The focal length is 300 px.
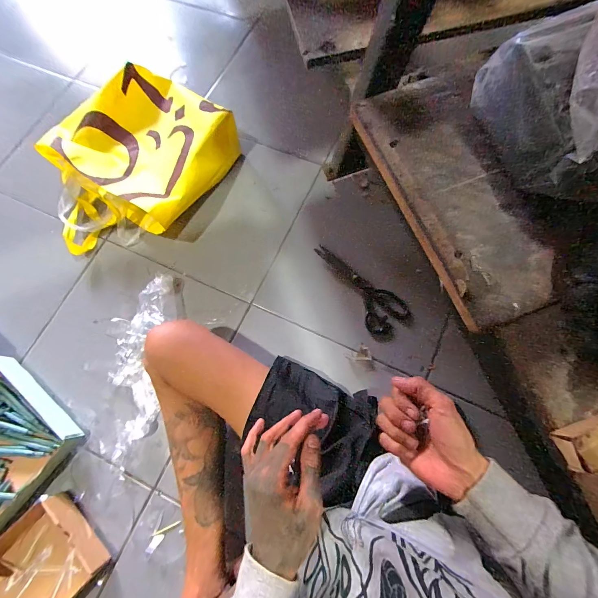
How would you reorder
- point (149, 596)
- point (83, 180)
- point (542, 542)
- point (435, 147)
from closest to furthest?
point (542, 542) < point (435, 147) < point (149, 596) < point (83, 180)

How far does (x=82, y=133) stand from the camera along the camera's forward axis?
0.674 metres

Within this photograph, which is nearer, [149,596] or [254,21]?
[149,596]

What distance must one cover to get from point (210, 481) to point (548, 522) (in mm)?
437

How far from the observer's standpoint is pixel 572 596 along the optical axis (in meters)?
0.241

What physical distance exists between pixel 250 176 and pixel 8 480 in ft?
2.682

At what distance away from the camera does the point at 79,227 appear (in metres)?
0.703

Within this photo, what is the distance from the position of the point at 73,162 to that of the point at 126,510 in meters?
0.710

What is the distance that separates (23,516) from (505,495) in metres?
0.750

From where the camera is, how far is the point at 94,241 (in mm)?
714

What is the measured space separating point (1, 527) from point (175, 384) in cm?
41.2

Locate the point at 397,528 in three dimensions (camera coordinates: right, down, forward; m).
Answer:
(0.115, 0.268, 0.349)

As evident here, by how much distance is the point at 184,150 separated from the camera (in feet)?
2.148

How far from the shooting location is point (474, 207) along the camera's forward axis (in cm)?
43.0

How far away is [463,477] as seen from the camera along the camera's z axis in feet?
0.990

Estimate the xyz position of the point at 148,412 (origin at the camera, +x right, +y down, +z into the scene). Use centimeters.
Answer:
(-29.6, 22.3, 58.6)

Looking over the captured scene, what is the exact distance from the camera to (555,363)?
368 millimetres

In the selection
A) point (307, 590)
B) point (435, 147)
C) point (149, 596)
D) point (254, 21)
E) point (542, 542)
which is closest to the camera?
point (542, 542)

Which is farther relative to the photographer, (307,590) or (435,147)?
(435,147)

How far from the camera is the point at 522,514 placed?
268 mm

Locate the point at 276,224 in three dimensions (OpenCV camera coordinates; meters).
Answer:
(-0.066, -0.218, 0.871)

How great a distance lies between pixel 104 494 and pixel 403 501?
0.525m

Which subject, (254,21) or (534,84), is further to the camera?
(254,21)
